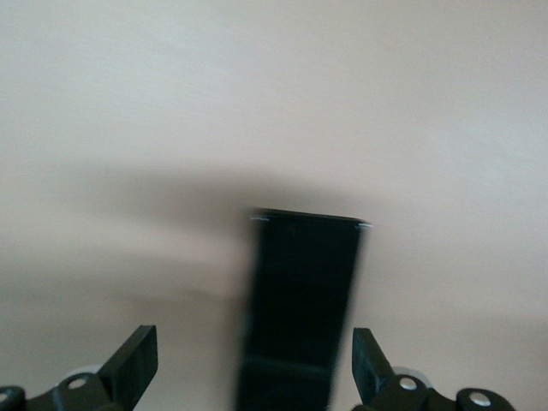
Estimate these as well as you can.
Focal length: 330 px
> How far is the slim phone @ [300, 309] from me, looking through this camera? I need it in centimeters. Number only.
19.9
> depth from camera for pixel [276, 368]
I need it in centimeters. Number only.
20.8
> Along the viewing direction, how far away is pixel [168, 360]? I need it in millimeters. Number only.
222
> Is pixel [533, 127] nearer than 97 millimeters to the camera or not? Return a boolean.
False
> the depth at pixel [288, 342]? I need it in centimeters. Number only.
20.4
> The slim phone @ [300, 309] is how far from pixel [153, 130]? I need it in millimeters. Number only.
135
